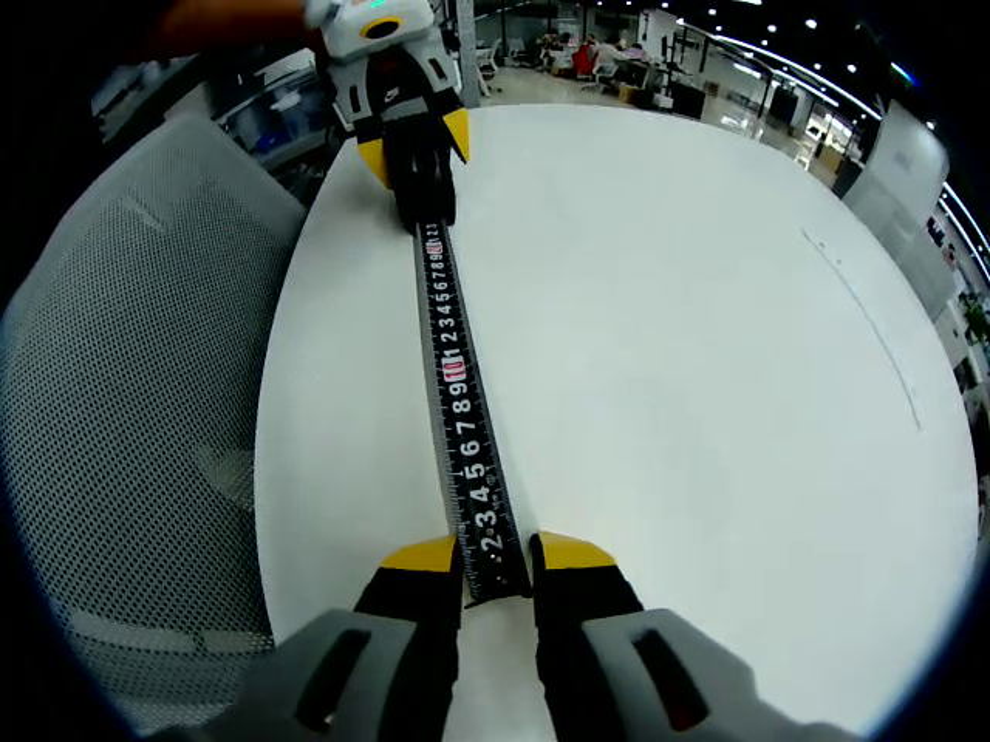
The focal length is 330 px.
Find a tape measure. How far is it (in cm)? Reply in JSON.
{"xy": [472, 479], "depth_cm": 13.3}
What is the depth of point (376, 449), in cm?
14.9
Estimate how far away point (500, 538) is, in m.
0.118
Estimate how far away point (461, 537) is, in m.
0.118
